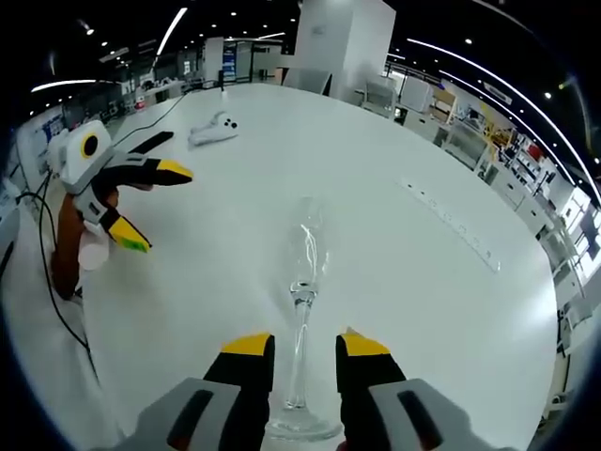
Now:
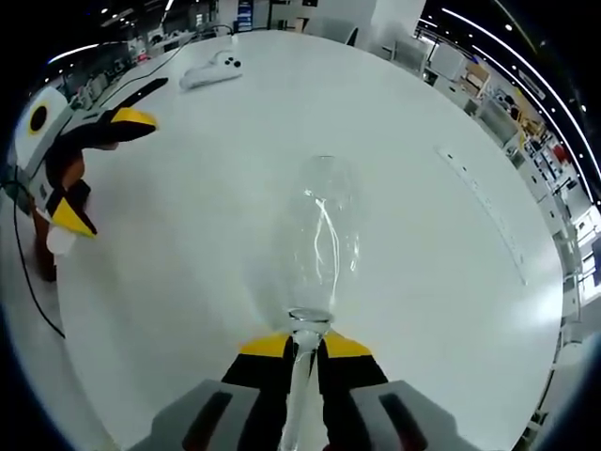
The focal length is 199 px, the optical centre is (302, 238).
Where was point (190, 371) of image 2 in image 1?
[214, 349]
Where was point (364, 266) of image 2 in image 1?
[340, 268]
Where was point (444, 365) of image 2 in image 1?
[421, 340]
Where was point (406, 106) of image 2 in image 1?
[373, 149]
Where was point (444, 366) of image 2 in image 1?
[422, 340]
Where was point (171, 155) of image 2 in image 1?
[192, 198]
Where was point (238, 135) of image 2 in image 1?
[243, 186]
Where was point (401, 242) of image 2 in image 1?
[367, 252]
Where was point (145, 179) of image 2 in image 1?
[172, 215]
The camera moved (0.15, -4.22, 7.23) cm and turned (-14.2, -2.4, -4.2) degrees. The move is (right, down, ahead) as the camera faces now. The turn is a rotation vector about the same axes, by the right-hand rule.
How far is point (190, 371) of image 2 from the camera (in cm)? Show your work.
In image 1: (214, 349)
Lens distortion: too large to triangulate
Depth: about 10.7 cm
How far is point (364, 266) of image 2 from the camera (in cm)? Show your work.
In image 1: (340, 268)
Lens distortion: small
Without the rotation = (340, 268) rotated by (14.2, 2.4, 4.2) degrees = (348, 221)
Disparity in y = 221 - 266 = -45 px
Pixels from centre = 221 - 238 = -17 px
Depth = (focal length * move down - pixels from centre * move ahead) / disparity = (199 * (-4.22) - (-17) * 7.23) / (-45) = (-839.78 - (-122.91)) / (-45) = -716.87 / (-45) = 15.9 cm
